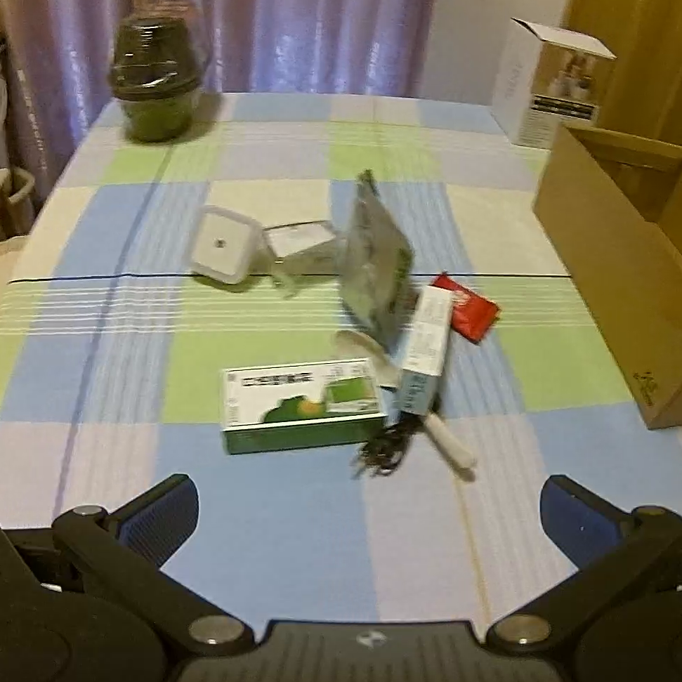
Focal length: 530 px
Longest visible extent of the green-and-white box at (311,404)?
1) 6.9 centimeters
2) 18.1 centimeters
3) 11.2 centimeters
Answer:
3)
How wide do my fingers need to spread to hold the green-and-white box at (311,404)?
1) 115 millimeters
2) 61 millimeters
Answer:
2)
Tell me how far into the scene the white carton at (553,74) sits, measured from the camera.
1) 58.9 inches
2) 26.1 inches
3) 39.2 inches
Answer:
2)
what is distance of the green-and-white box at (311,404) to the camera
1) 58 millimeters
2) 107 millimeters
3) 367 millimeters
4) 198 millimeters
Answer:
3)
